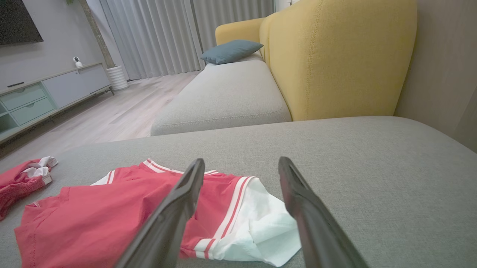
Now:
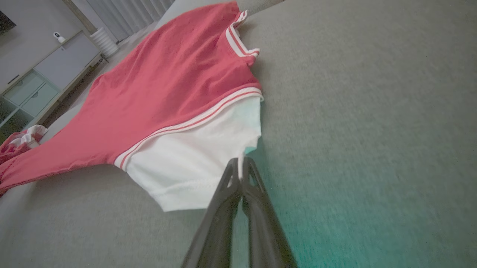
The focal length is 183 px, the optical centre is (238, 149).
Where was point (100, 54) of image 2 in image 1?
[109, 86]
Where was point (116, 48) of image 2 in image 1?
[125, 85]
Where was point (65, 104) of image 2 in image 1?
[55, 121]
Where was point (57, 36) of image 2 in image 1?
[76, 60]
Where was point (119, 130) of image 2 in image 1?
hidden
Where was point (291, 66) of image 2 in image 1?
hidden
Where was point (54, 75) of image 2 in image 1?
[58, 92]
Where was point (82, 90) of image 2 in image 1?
[78, 113]
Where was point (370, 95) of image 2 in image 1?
[357, 234]
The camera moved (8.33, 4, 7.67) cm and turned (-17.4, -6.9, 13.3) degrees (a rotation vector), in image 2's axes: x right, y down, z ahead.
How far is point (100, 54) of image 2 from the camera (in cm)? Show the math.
Same point in image 1: (109, 86)
Lens distortion: small
Corrected for the turn = (109, 86) rotated by (17.4, 6.9, -13.3) degrees = (108, 57)
Parallax in x = 108 - 100 = 8 px, too small to triangulate
Depth: about 262.7 cm
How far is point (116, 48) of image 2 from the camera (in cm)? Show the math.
Same point in image 1: (125, 85)
Lens distortion: small
Corrected for the turn = (125, 85) rotated by (17.4, 6.9, -13.3) degrees = (122, 51)
Parallax in x = 122 - 116 = 6 px, too small to triangulate
Depth: about 293.1 cm
